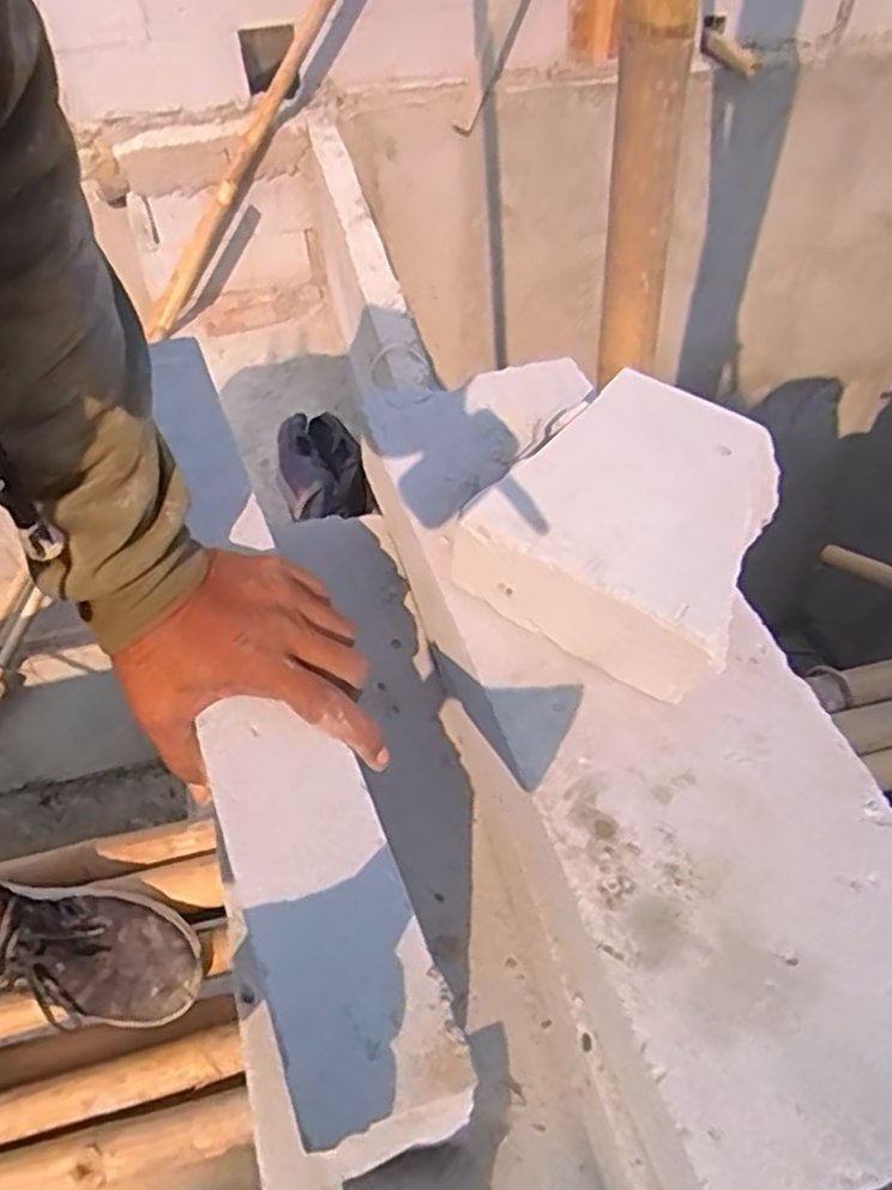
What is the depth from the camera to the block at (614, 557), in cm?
56.0
